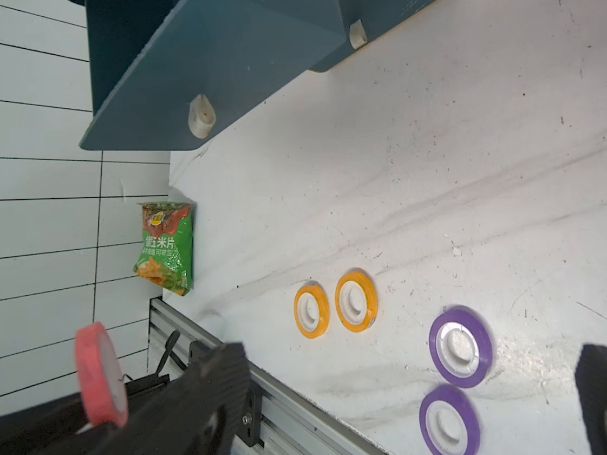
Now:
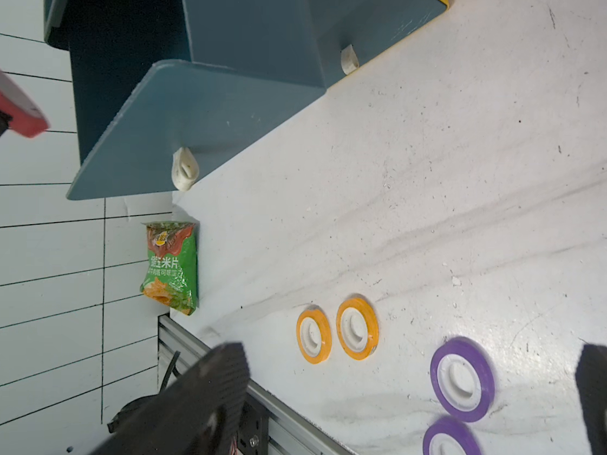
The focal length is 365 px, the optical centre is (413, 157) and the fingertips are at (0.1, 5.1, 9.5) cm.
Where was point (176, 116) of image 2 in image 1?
[201, 55]
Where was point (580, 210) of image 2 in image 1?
[581, 178]
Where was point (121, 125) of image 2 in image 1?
[146, 59]
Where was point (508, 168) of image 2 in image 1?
[511, 140]
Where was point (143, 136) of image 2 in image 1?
[165, 78]
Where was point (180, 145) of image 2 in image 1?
[198, 92]
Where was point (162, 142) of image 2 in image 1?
[181, 87]
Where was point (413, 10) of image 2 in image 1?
out of view
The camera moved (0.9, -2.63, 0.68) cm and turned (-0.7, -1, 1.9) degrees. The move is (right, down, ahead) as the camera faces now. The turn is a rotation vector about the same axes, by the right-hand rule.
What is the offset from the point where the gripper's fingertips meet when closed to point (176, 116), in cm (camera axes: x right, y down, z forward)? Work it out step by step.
Match in image 1: (201, 55)
Lens distortion: small
Corrected for the turn = (201, 55) rotated by (0.7, 1, -1.9) degrees = (205, 58)
Parallax in y = 58 - 116 = -58 px
Pixels from centre = 58 - 157 = -99 px
Depth = (focal length * move down - pixels from centre * move ahead) / parallax = (365 * (-2.63) - (-99) * 0.68) / (-58) = (-959.95 - (-67.32)) / (-58) = -892.63 / (-58) = 15.4 cm
Right of the camera = (x - centre x) * depth / focal length = (176 - 413) * 15.4 / 365 = -10.0 cm
Down from the camera = (y - centre y) * depth / focal length = (116 - 157) * 15.4 / 365 = -1.7 cm
Offset = (right, down, depth) - fingertips = (-10.0, -1.7, 15.4) - (0.1, 5.1, 9.5) = (-10.1, -6.8, 5.9) cm
Is that point where the fingertips would close? no
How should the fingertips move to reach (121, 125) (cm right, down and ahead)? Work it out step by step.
Match in image 1: (146, 59)
Lens distortion: small
Corrected for the turn = (146, 59) rotated by (0.7, 1, -1.9) degrees = (152, 64)
Parallax in y = 64 - 125 = -61 px
Pixels from centre = 64 - 157 = -93 px
Depth = (focal length * move down - pixels from centre * move ahead) / parallax = (365 * (-2.63) - (-93) * 0.68) / (-61) = (-959.95 - (-63.24)) / (-61) = -896.71 / (-61) = 14.7 cm
Right of the camera = (x - centre x) * depth / focal length = (121 - 413) * 14.7 / 365 = -11.8 cm
Down from the camera = (y - centre y) * depth / focal length = (125 - 157) * 14.7 / 365 = -1.3 cm
Offset = (right, down, depth) - fingertips = (-11.8, -1.3, 14.7) - (0.1, 5.1, 9.5) = (-11.9, -6.4, 5.2) cm
Is that point where the fingertips would close? no
